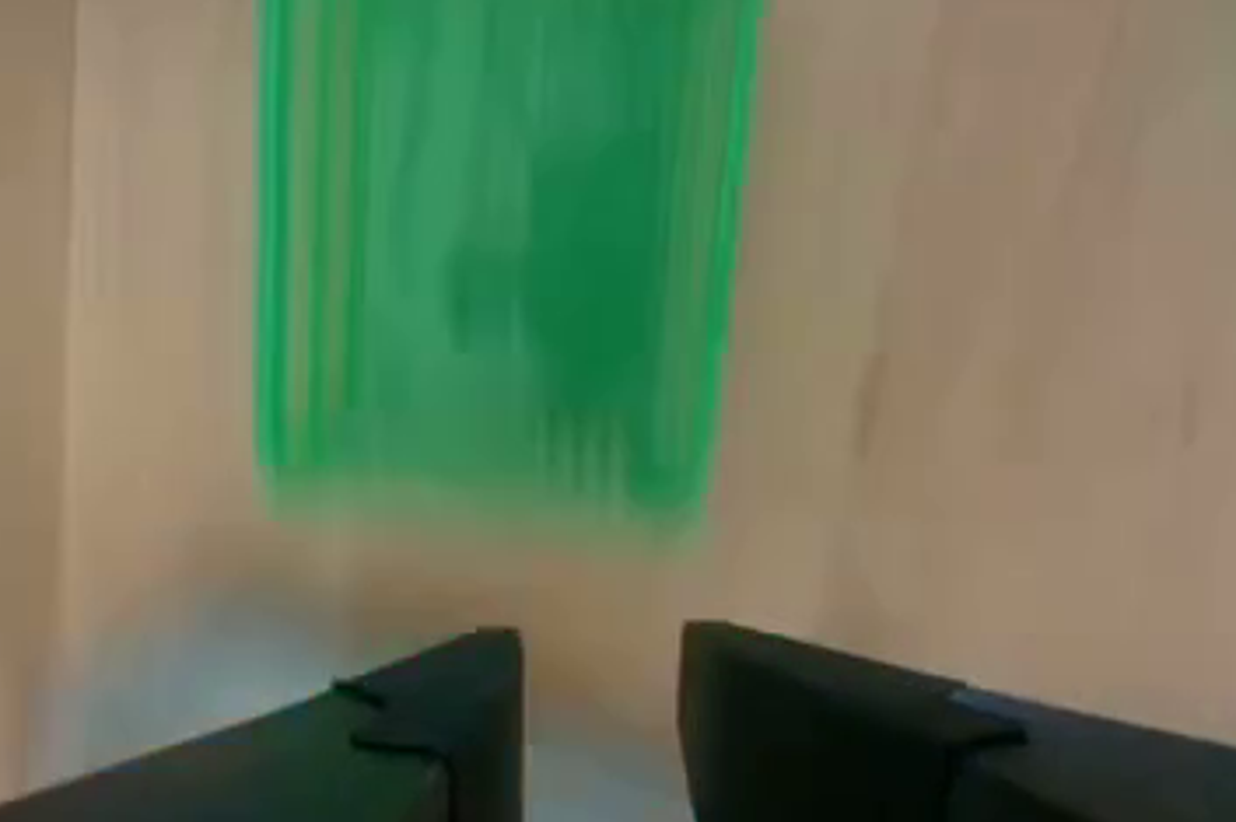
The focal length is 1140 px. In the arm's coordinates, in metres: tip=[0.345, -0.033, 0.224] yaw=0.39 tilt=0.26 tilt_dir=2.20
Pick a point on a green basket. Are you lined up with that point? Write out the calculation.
Green basket: at (512, 8)
Going straight down, the gripper lands at: (574, 488)
Error right in the image ≈ -0.016 m
Error up in the image ≈ 0.122 m
Image right, in the arm's axes = (cos(yaw), sin(yaw)) = (cos(0.39), sin(0.39)) = (0.925, 0.380)
Image up, in the arm's axes = (-sin(yaw), cos(yaw)) = (-0.380, 0.925)
Move = error right × image right + error up × image up = -0.016 × (0.925, 0.380) + 0.122 × (-0.380, 0.925) = (-0.061, 0.107) m
Goal = tip + move = (0.345, -0.033) + (-0.061, 0.107) = (0.284, 0.074) m
Length of the move = √((-0.061)² + 0.107²) = 0.123 m
Lined up (within 0.02 m)? 0.123 ≥ 0.02, so no
